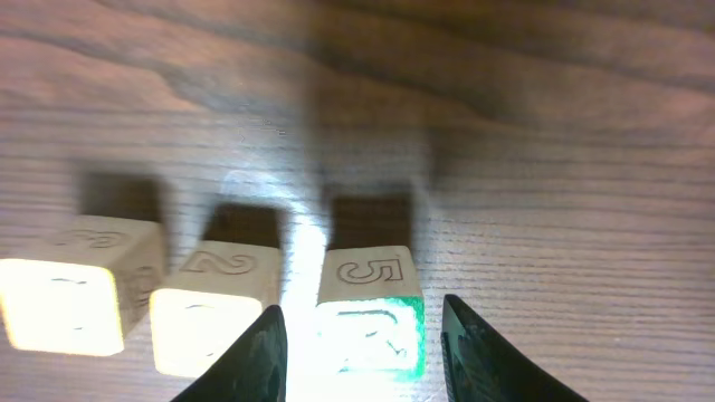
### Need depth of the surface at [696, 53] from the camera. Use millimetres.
105

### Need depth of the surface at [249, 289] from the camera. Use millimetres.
101

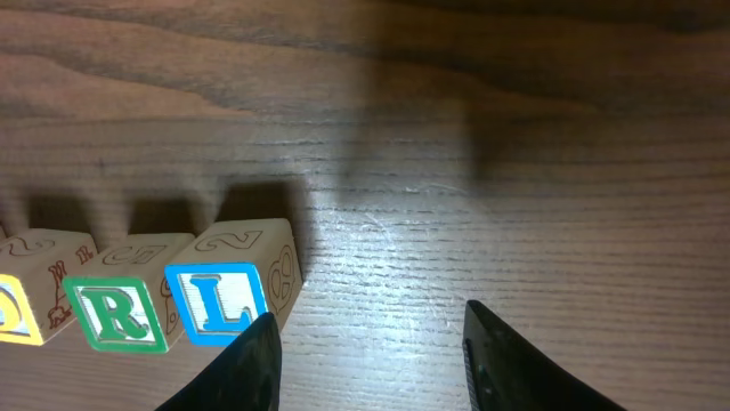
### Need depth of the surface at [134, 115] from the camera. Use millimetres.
125

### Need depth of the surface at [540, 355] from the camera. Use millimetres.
66

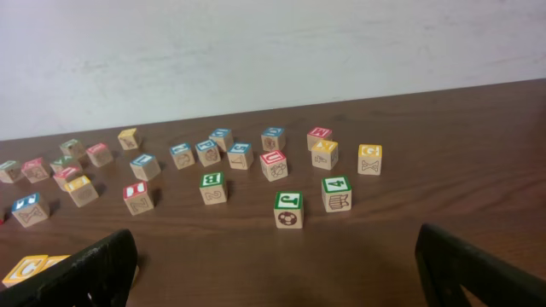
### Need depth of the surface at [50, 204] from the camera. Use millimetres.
425

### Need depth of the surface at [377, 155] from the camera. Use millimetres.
367

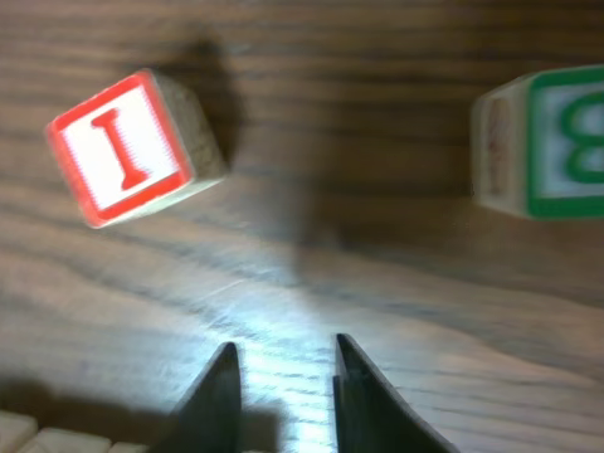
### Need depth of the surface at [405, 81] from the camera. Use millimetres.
117

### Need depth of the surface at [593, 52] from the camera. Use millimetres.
112

